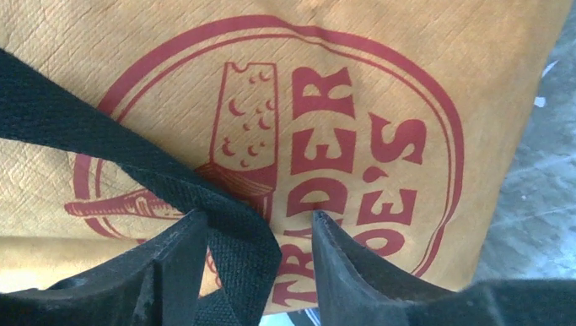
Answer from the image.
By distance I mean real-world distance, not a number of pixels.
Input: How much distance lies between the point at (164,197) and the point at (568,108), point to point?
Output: 224mm.
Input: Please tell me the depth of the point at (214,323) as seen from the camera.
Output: 162mm.
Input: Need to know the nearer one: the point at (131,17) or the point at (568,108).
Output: The point at (131,17).
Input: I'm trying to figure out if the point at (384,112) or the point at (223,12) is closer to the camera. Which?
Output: The point at (223,12).
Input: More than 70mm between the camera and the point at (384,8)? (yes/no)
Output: Yes.
